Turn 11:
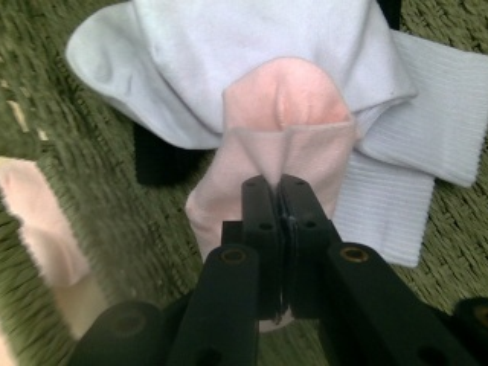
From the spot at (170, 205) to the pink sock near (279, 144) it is 4 inches.
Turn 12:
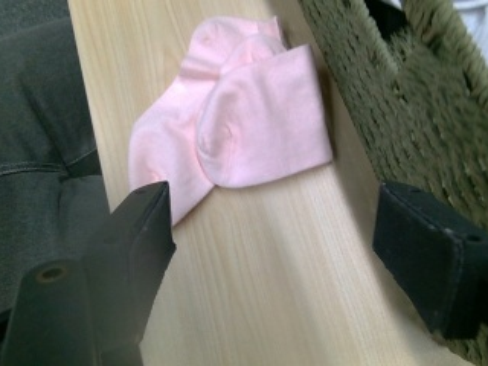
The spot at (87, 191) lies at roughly 14 inches from the camera.
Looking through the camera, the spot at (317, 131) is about 9 inches away.
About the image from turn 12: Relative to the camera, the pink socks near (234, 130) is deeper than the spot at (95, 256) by 6 inches.
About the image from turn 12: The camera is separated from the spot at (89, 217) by 13 inches.
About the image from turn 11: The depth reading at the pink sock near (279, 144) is 5 inches.
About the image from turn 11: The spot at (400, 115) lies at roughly 7 inches from the camera.
